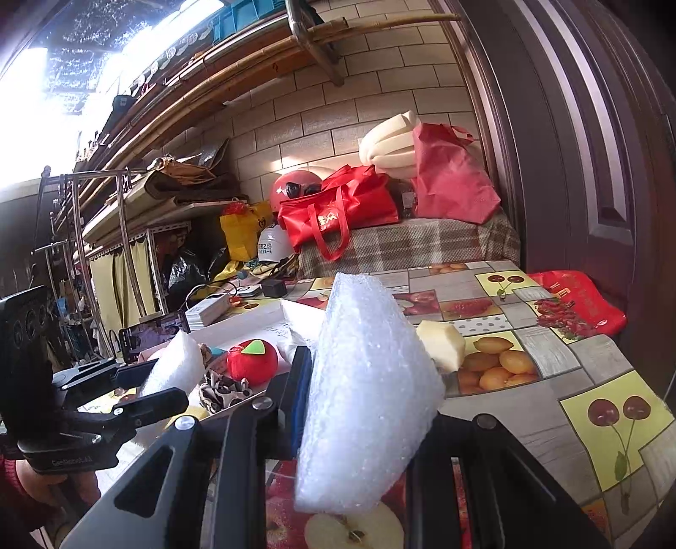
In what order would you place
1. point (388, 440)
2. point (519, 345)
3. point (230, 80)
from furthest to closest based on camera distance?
1. point (230, 80)
2. point (519, 345)
3. point (388, 440)

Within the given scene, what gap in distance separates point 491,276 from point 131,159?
1801 mm

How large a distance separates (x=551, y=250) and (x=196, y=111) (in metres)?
1.75

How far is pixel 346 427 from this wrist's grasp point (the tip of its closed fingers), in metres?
0.07

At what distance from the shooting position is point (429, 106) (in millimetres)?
902

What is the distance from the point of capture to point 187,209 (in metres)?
0.90

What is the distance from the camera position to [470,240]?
68.3 cm

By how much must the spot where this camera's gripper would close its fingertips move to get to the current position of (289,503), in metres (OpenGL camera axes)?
(-0.036, -0.129, -0.015)

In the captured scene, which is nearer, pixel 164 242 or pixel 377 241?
pixel 377 241

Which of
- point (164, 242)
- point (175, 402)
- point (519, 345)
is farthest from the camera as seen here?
point (164, 242)

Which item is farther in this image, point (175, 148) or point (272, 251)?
point (175, 148)

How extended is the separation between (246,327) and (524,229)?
2.639 ft

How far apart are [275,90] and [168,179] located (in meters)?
0.74

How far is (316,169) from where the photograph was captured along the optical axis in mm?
1016

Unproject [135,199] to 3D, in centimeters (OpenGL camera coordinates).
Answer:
(-79.2, 34.5, -76.9)

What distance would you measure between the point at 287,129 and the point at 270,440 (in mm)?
1356

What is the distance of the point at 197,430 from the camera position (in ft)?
0.21

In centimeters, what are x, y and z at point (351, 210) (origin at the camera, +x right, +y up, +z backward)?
(5.2, 23.5, -78.9)

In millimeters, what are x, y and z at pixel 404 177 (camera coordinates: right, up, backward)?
(254, 395, -866)

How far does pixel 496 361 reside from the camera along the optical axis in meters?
0.26

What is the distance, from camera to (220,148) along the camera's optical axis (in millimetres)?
1160

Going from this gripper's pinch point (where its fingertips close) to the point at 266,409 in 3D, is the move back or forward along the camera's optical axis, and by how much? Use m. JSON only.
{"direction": "back", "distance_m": 0.052}

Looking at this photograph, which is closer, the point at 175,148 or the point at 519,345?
the point at 519,345

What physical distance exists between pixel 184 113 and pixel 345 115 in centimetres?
77.2

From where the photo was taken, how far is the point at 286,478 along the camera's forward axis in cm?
17.0

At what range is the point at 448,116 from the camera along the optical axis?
0.89m

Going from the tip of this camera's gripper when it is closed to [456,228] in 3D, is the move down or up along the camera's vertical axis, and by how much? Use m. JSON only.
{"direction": "up", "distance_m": 0.206}
